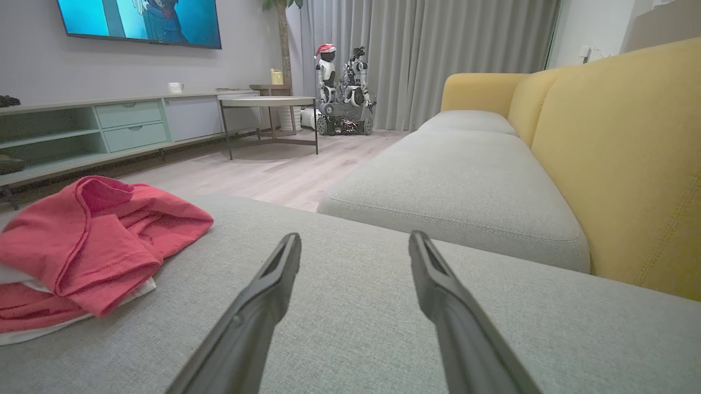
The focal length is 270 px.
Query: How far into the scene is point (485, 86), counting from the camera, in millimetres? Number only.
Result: 2357
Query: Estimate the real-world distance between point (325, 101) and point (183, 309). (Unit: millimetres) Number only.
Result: 3584
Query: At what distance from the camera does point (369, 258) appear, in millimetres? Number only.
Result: 322
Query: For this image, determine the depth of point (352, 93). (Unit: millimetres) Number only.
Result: 3234
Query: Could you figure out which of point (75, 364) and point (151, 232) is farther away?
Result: point (151, 232)
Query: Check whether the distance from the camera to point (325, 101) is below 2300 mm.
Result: nope
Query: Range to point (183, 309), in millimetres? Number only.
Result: 247
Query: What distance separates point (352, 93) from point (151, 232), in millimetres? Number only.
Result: 3304
